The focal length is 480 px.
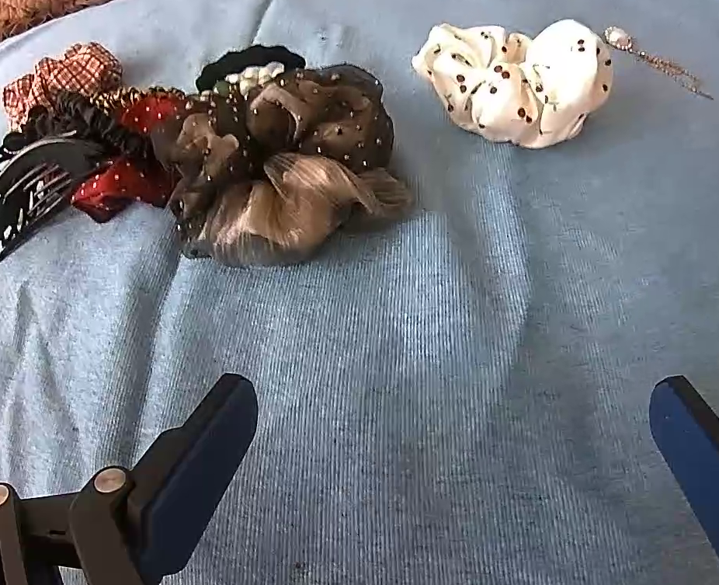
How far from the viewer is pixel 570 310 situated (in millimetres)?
150

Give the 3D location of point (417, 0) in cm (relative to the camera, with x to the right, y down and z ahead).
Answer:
(3.3, -20.5, 28.9)

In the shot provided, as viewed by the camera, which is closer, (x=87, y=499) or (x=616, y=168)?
(x=87, y=499)

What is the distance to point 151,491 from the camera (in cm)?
7.2

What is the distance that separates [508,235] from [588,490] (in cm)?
9.6

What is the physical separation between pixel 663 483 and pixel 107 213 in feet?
0.806

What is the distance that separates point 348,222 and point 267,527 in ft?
0.376

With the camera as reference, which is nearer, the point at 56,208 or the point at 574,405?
the point at 574,405

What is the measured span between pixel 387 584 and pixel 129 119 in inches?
8.43

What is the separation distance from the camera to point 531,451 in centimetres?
12.7

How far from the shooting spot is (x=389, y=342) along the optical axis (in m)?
0.155

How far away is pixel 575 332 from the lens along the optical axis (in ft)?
0.478

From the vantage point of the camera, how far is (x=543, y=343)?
14.6cm

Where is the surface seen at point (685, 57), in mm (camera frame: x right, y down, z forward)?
(208, -152, 229)

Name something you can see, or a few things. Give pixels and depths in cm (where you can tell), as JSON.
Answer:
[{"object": "dark sheer scrunchie", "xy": [293, 162], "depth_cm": 16.6}, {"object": "black hair comb", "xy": [32, 189]}, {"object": "white cherry-print scrunchie", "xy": [526, 85], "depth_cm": 16.6}, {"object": "pearl earring", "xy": [662, 64], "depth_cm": 22.6}, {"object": "red dotted scrunchie", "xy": [122, 182], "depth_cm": 17.8}]

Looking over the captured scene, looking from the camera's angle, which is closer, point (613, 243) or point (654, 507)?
point (654, 507)

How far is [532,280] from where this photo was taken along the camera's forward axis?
0.159 meters

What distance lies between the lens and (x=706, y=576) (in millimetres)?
94
